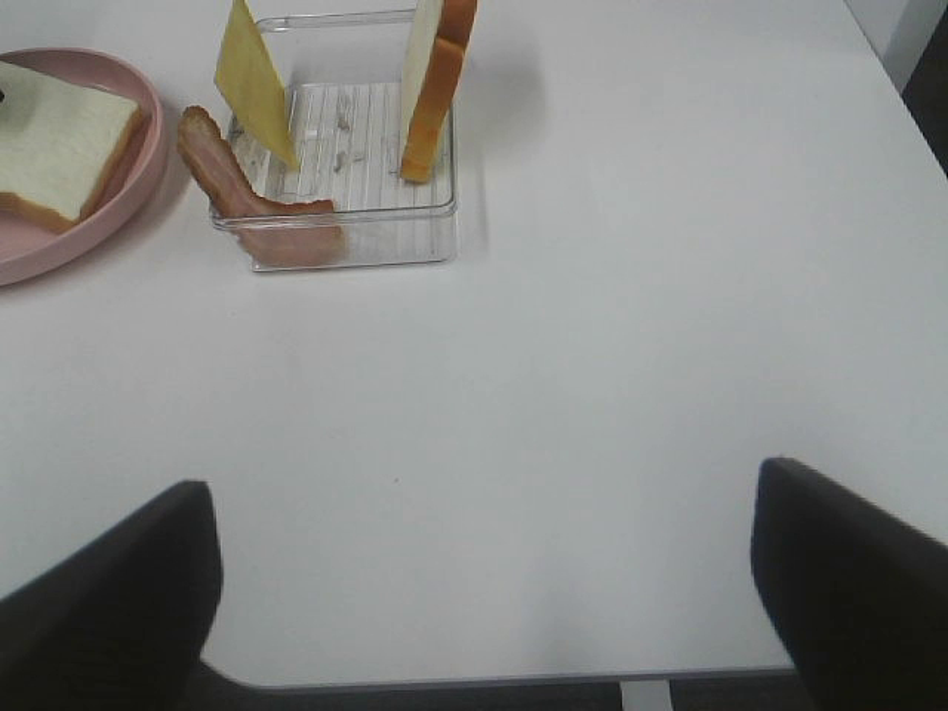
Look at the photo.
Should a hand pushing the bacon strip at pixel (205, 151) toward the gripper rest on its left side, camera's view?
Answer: yes
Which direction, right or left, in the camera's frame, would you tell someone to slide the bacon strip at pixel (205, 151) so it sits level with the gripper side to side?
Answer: right
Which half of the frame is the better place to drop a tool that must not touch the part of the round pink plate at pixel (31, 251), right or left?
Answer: right
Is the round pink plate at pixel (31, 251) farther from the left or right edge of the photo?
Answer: right
